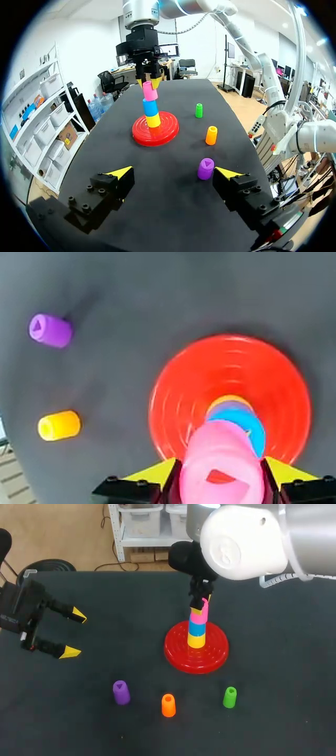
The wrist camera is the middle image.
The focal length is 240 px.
**In three-dimensional space, how far apart are point <279, 278> and point <91, 369>?
[A] 448 mm
[B] 810 mm
[C] 248 mm**
C

**In three-dimensional space, how far apart are point <222, 284> and point <139, 439>?
[A] 201 mm
[B] 401 mm
[C] 800 mm
[D] 1598 mm**
A

**In three-dimensional space, how far apart are point <299, 257> and point <69, 441>?
[A] 730 mm
[B] 374 mm**
B

**What distance separates point <69, 441> from the camera?
[A] 166 mm
[B] 50 mm
[C] 303 mm
[D] 91 mm**
C

**Estimate the distance from the camera to point <279, 278>.
[A] 118 mm
[B] 237 mm
[C] 476 mm
[D] 957 mm**
B

